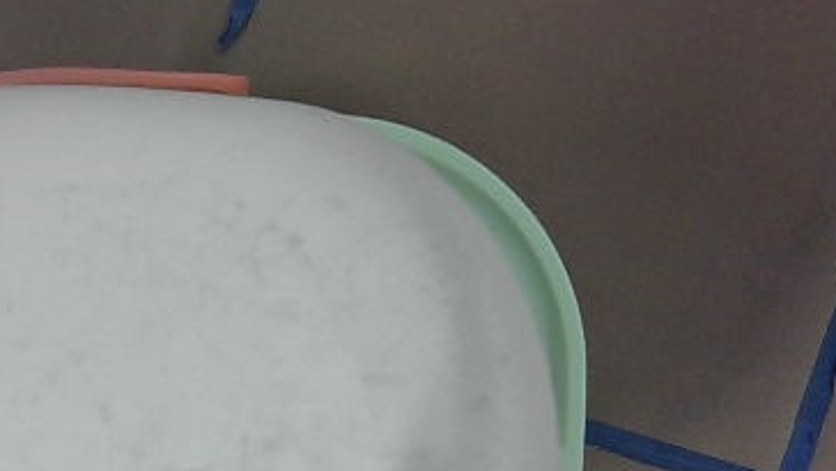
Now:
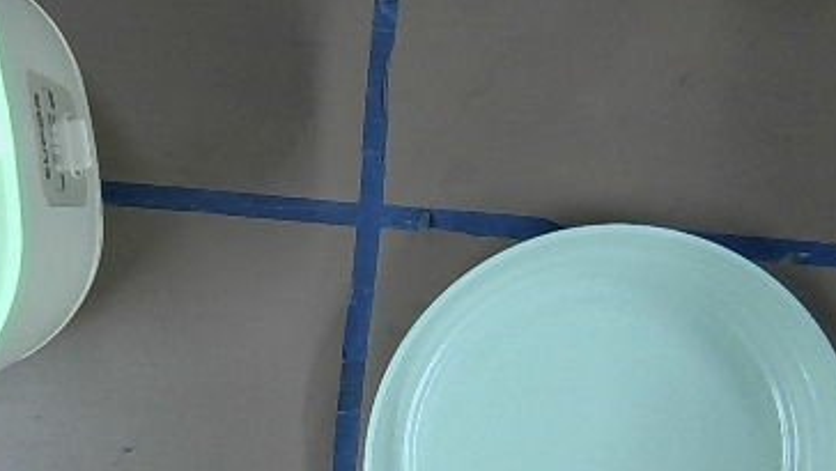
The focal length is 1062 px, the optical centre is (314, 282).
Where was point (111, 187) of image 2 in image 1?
hidden
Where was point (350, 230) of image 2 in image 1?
out of view
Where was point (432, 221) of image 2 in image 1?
out of view
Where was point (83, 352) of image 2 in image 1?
out of view
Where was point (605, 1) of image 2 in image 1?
out of view
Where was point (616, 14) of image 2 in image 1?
out of view
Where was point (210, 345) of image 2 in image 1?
out of view
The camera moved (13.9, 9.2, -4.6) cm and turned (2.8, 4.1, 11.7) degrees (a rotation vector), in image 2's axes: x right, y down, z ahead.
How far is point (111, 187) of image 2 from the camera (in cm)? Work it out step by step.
In image 1: hidden, so can't triangulate
Depth ~ 45.4 cm
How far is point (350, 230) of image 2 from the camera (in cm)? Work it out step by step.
In image 1: out of view, so can't triangulate
Depth ~ 45.3 cm
